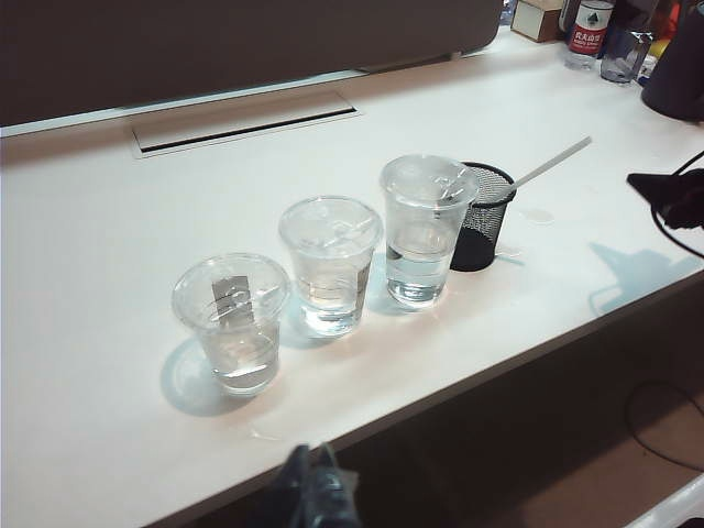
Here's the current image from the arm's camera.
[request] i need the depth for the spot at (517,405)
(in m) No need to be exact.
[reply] ~1.30m.
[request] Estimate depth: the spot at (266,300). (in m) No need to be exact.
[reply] ~0.42m.
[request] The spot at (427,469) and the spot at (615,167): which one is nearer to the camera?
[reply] The spot at (615,167).
